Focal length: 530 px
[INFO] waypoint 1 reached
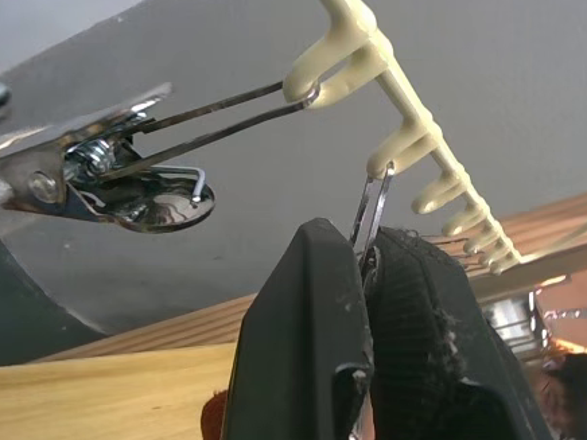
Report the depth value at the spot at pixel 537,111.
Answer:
Estimated at 25.1 in.
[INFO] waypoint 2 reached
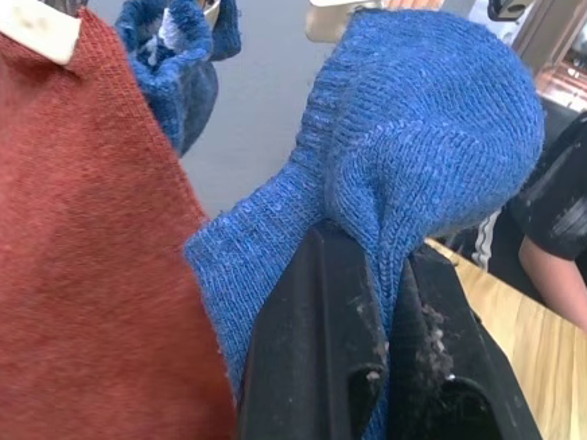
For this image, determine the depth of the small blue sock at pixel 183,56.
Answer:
About 4.8 in from the camera.
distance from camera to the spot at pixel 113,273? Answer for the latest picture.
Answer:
Roughly 4.9 in from the viewpoint.
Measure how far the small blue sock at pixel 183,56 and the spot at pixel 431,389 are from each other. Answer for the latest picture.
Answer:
That's roughly 3.6 in.
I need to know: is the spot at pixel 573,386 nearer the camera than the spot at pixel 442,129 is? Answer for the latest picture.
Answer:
Nope
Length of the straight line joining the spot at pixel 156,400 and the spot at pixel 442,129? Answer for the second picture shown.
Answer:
Approximately 3.7 in.
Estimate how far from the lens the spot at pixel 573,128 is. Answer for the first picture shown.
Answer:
Maybe 24.6 in.
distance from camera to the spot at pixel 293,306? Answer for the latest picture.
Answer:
I'd say 2.7 in.
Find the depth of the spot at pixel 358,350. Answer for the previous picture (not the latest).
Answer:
The spot at pixel 358,350 sits about 2.5 in away.
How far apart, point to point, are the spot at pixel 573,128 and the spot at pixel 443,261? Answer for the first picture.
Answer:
Estimated: 25.1 in.
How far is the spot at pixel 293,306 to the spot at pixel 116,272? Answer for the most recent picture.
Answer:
Approximately 2.7 in.
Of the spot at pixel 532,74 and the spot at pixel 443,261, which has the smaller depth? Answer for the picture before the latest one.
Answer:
The spot at pixel 443,261, I think.
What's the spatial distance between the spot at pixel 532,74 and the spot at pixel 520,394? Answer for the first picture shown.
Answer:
Just about 26.7 in.
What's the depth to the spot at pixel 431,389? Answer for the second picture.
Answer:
That's 2.5 in.
